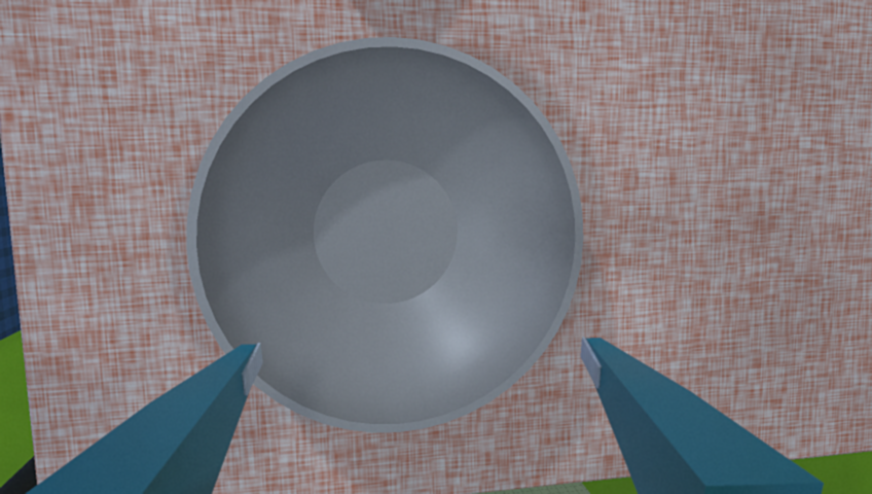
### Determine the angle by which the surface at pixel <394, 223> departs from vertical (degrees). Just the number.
90

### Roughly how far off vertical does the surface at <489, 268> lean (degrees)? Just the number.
57

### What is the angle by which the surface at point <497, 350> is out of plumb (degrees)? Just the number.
42

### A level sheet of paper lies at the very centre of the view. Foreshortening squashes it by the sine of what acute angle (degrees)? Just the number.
78

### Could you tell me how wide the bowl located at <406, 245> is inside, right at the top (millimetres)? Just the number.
203

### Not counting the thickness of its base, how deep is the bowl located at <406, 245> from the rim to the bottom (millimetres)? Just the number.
53

